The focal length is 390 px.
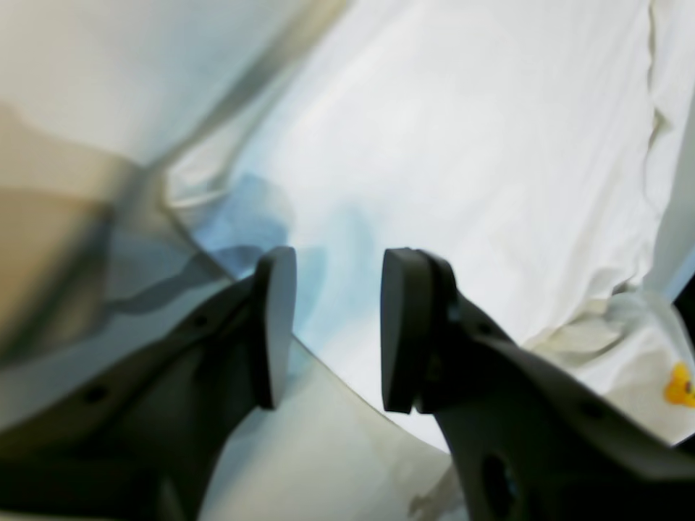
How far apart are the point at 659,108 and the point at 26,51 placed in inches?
15.58

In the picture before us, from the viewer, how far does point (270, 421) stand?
0.207 m

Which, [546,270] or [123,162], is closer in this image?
[123,162]

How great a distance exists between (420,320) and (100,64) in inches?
3.99

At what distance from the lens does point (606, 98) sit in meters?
0.259

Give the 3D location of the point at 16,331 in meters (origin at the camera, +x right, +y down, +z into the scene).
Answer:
(-0.096, 0.021, 0.114)

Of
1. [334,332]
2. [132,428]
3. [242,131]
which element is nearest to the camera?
[132,428]

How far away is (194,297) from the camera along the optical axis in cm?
14.3

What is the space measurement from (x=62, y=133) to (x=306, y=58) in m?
0.075

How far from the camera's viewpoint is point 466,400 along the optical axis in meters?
0.082

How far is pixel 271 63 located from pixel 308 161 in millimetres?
35

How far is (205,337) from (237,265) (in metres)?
0.072

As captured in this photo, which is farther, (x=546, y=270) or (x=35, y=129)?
(x=546, y=270)

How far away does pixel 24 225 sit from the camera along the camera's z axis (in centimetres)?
10.5

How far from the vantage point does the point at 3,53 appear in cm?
8.9

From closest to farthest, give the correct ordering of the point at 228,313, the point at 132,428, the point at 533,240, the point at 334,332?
the point at 132,428 → the point at 228,313 → the point at 334,332 → the point at 533,240

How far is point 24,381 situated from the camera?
0.399 feet

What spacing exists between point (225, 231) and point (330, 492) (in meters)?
0.224

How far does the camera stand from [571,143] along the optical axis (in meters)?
0.258

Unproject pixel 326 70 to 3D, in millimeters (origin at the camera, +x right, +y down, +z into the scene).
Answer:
(-7, -66, 137)

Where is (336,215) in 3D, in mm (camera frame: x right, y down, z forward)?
(-5, -19, 167)

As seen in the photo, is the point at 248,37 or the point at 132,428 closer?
the point at 132,428

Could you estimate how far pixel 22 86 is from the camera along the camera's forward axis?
0.304 ft
